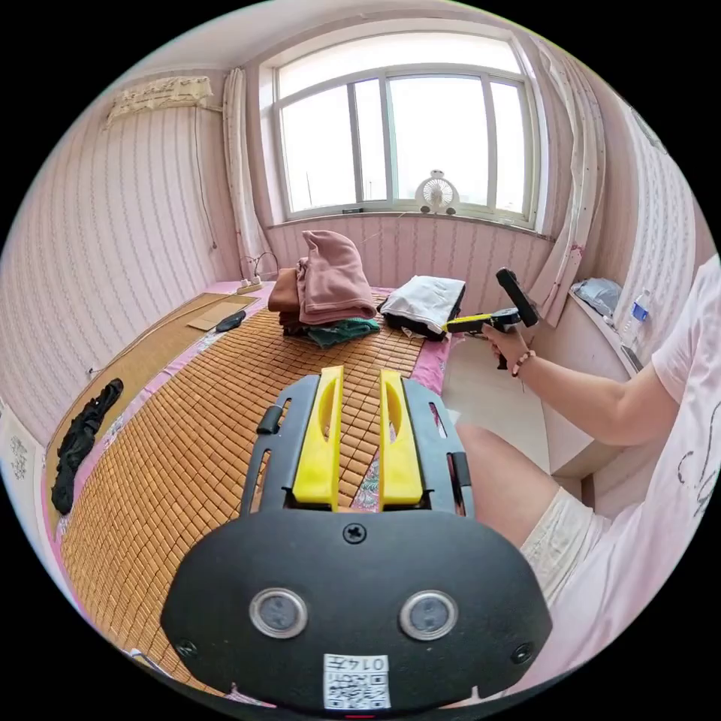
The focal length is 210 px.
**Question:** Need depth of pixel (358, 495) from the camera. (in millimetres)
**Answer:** 341 mm

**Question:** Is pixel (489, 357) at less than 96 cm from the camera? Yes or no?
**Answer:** no

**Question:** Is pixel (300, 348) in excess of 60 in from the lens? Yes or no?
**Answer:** no

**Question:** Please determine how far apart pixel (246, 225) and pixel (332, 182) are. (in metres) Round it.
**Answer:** 0.81 m

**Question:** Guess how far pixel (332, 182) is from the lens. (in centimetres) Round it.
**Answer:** 132 cm

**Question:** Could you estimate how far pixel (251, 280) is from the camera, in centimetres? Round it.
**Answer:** 123 cm

